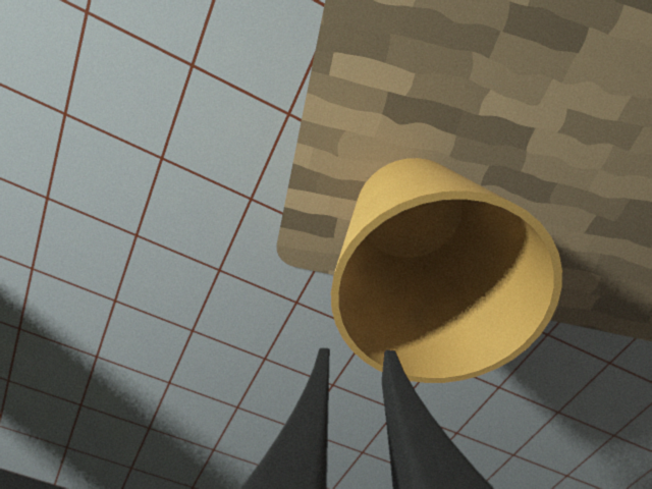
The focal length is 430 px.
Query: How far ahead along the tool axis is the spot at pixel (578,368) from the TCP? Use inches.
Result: 4.6 in.
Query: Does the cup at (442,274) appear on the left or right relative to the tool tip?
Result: Right.
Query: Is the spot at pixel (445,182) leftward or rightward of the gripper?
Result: Right.
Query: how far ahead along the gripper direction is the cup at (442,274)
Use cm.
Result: 8.9 cm.
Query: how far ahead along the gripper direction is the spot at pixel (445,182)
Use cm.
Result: 4.0 cm.
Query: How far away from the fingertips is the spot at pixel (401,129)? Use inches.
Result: 5.1 in.
